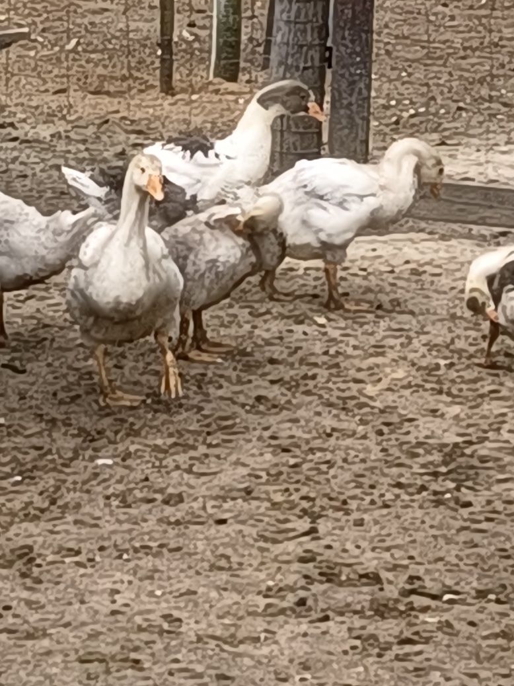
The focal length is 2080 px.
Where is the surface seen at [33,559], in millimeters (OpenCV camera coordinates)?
(-656, 635, 6124)

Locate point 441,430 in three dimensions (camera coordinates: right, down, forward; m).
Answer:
(0.64, 0.30, 7.24)

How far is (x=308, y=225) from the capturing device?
8359 mm

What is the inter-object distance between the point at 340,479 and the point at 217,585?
939mm

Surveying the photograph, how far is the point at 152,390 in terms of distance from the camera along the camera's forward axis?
25.0 feet

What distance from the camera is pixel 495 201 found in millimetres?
9668

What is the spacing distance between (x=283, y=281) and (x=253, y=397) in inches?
64.8

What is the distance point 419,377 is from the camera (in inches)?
306

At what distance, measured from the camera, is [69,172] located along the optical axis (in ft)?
27.6

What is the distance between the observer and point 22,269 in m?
7.74

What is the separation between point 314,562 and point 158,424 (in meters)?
1.31

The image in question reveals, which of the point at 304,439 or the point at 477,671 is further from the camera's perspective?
the point at 304,439

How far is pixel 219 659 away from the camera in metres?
5.47

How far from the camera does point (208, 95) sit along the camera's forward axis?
11970 mm

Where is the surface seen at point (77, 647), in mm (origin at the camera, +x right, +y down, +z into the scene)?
(-477, 809, 5543)

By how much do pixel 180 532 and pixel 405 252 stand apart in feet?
11.3

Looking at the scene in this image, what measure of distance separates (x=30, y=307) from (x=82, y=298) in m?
1.44

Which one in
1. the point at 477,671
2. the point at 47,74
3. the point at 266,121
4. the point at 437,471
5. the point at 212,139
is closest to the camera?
the point at 477,671

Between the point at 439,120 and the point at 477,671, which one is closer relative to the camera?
the point at 477,671

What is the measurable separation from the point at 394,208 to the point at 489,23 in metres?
5.86

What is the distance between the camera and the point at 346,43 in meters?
9.92

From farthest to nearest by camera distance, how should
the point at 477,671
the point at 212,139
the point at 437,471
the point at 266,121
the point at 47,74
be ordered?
the point at 47,74 > the point at 212,139 > the point at 266,121 > the point at 437,471 > the point at 477,671

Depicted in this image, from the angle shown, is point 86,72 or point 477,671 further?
point 86,72
